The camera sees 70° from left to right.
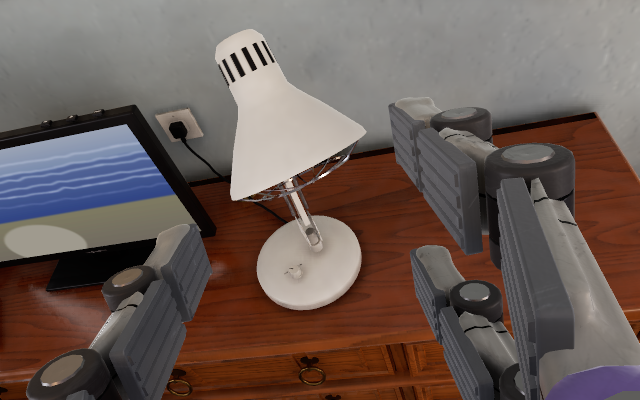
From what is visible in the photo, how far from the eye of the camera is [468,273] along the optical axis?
0.83 metres

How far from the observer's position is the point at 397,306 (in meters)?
0.82

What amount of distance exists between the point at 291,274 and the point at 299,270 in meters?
0.02

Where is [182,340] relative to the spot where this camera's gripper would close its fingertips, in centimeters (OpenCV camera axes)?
(-3.3, 2.3, -1.6)

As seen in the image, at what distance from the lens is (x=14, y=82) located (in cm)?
99.9

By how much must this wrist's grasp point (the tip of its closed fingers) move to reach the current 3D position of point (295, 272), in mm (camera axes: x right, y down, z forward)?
(-40, 119, 712)

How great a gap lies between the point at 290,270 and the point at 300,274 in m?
0.02

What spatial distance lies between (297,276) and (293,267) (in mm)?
18

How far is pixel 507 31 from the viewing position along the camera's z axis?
2.969ft

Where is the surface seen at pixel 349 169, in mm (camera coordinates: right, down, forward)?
(69, -72, 1078)

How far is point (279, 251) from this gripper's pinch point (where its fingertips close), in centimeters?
78.5

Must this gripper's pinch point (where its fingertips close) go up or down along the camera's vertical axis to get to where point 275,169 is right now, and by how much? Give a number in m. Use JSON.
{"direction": "up", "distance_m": 0.049}

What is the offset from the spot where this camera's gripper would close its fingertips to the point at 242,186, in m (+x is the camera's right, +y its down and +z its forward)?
(-0.080, -0.032, 0.363)

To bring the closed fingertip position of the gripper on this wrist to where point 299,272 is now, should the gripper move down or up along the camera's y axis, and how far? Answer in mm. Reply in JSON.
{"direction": "down", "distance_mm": 119}

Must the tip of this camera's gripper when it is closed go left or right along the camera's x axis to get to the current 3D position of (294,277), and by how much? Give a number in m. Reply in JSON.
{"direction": "left", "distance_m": 0.043}

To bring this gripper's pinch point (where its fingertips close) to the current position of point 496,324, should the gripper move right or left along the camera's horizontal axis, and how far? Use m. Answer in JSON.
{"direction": "right", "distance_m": 0.055}

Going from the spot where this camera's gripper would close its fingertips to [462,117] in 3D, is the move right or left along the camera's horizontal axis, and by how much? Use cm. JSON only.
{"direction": "right", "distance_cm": 4.0}

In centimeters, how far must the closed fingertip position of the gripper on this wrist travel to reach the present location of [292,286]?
73.2

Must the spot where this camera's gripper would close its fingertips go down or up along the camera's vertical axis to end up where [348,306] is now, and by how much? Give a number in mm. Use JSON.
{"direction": "down", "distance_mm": 179}

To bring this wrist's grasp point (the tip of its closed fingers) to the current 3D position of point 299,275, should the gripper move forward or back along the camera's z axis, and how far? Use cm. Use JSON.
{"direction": "forward", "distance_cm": 71.9}
